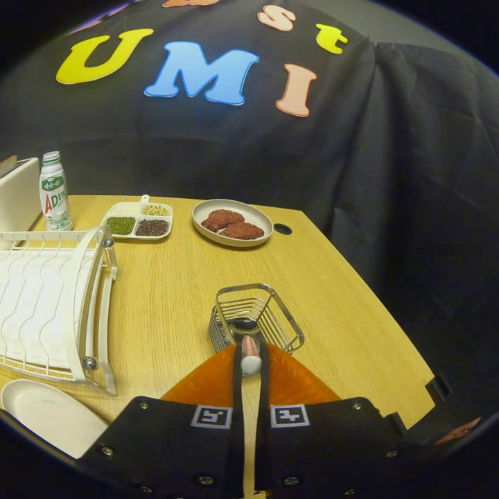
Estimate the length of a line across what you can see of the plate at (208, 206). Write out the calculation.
Real span ~ 21.5 cm
Edge pixels: (192, 213), (271, 233)
Span in the image = sqrt((271 - 192)**2 + (233 - 213)**2) = 81 px
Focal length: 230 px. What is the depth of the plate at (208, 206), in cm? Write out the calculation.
Depth = focal length * real span / span in the image = 230 * 21.5 / 81 = 61.0 cm
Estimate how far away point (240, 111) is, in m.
0.63
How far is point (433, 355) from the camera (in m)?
0.60
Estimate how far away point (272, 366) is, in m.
0.11
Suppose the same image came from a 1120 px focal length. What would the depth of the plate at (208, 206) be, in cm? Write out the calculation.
Depth = focal length * real span / span in the image = 1120 * 21.5 / 81 = 297.3 cm
